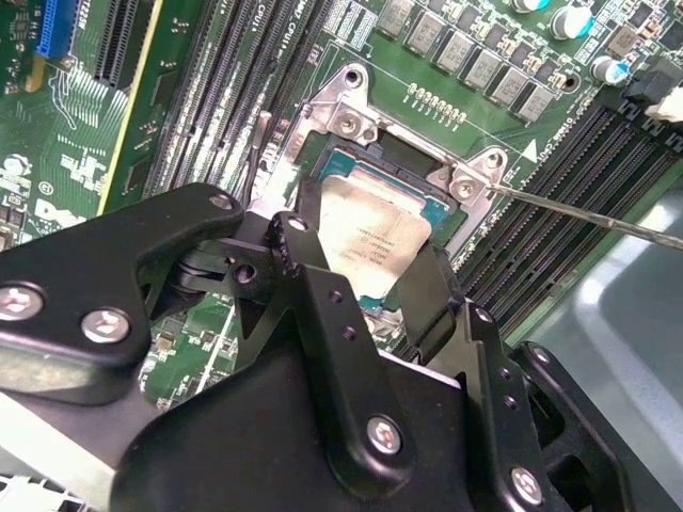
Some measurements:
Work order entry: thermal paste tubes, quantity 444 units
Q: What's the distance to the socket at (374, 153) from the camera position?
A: Roughly 5.8 inches.
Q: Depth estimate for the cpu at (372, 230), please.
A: About 6.1 inches.
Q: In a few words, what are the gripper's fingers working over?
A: A green computer circuit board
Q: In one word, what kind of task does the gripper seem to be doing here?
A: Assembly
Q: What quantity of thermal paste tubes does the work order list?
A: The work order lists 444 units of thermal paste tubes.
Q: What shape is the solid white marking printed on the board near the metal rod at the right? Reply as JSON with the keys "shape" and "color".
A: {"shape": "triangle", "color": "white"}
